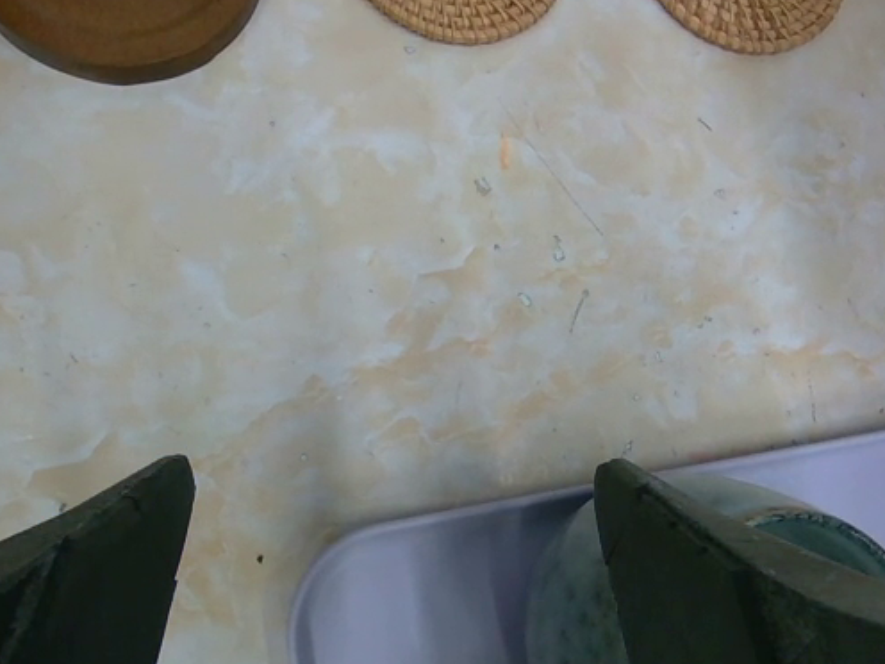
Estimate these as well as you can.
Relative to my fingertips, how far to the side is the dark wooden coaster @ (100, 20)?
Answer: left by 105 millimetres
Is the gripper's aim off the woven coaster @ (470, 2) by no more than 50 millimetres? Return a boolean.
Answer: true
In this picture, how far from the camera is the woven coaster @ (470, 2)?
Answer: around 275 millimetres
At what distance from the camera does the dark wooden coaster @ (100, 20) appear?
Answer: around 244 millimetres
